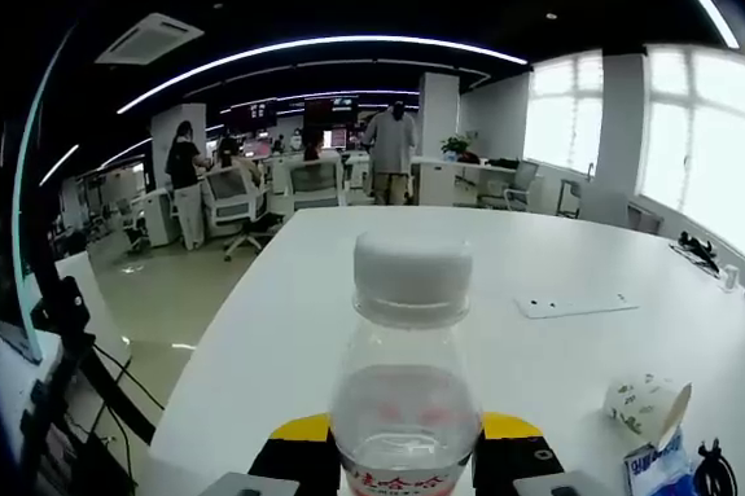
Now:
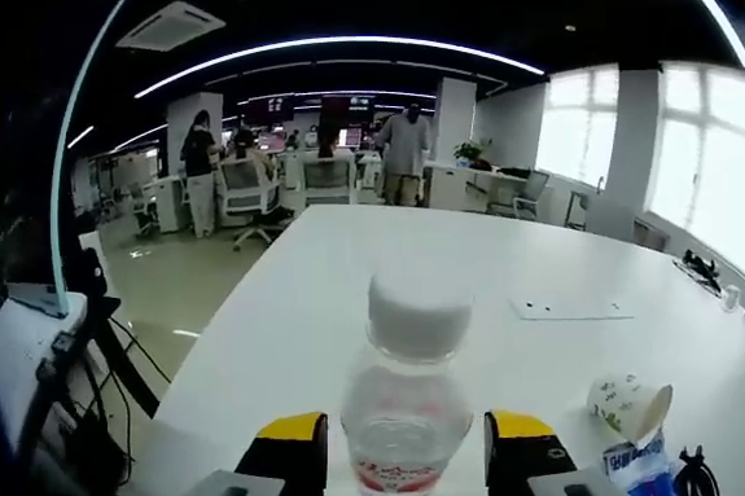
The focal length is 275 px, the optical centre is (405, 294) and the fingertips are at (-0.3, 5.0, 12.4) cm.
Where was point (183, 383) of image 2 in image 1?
[178, 405]
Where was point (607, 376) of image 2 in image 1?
[623, 376]
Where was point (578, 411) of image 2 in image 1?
[594, 414]
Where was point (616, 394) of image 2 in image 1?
[635, 397]
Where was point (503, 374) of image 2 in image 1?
[514, 381]
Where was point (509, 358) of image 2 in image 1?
[519, 362]
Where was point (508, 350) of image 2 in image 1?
[517, 353]
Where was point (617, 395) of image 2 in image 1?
[636, 398]
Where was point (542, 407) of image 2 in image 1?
[549, 412]
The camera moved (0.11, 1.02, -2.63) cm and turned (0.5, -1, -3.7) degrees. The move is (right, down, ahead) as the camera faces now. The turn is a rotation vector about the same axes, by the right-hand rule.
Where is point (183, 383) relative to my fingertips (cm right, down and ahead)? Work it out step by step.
Same point in image 1: (178, 405)
Lens distortion: too large to triangulate
Depth by eye ≈ 21.4 cm
Right of the camera ≈ -24.4 cm
Down from the camera ≈ 9.8 cm
From the fingertips = (right, down, depth) − fingertips = (-24.4, 9.8, 21.4) − (-0.3, 5.0, 12.4) = (-24.1, 4.8, 9.0) cm
Would the fingertips close on that exact spot? no
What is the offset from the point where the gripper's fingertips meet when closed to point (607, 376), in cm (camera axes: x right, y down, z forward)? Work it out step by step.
Same point in image 1: (623, 376)
Lens distortion: too large to triangulate
Depth by eye ≈ 21.5 cm
Right of the camera ≈ 20.5 cm
Down from the camera ≈ 8.3 cm
From the fingertips = (right, down, depth) − fingertips = (20.5, 8.3, 21.5) − (-0.3, 5.0, 12.4) = (20.8, 3.3, 9.1) cm
Would the fingertips close on that exact spot? no
